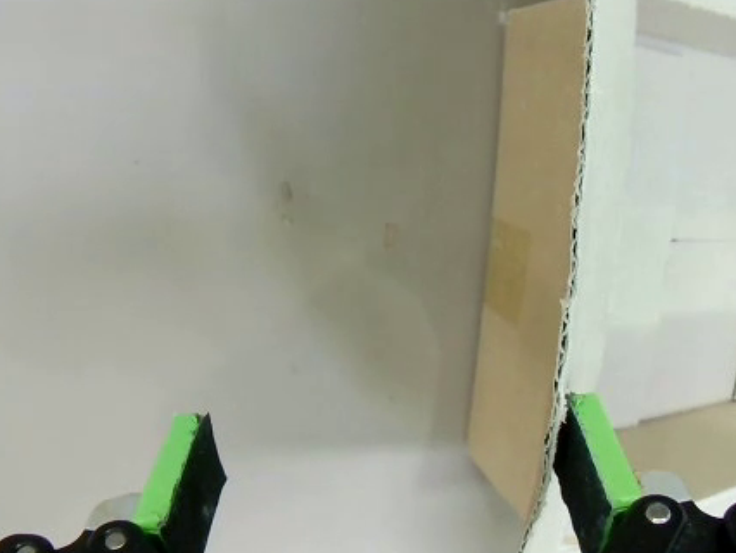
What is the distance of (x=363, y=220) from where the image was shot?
12.26 inches

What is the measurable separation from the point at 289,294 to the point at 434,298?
77 millimetres

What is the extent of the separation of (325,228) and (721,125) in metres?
0.268

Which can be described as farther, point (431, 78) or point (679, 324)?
point (679, 324)

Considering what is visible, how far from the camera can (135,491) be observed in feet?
1.038

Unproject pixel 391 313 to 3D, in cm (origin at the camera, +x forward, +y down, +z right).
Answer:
(32.8, 2.0, 1.2)

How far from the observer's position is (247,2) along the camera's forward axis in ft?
0.886

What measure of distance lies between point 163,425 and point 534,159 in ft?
0.753

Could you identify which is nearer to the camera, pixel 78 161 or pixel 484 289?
pixel 78 161

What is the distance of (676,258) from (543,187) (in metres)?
0.153

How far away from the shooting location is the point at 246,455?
327 millimetres

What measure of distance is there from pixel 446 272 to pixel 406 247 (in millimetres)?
27

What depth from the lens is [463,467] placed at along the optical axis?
0.367m

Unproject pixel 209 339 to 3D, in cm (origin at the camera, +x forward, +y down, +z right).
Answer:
(30.6, 3.2, -7.9)

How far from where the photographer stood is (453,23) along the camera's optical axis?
298mm

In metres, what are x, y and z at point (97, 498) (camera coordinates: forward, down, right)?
(0.312, 0.125, -0.148)

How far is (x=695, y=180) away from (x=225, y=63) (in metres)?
0.292

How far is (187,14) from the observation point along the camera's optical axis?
10.41 inches

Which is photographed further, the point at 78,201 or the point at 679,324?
the point at 679,324

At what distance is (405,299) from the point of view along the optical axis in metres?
0.328

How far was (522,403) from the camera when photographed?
298 millimetres
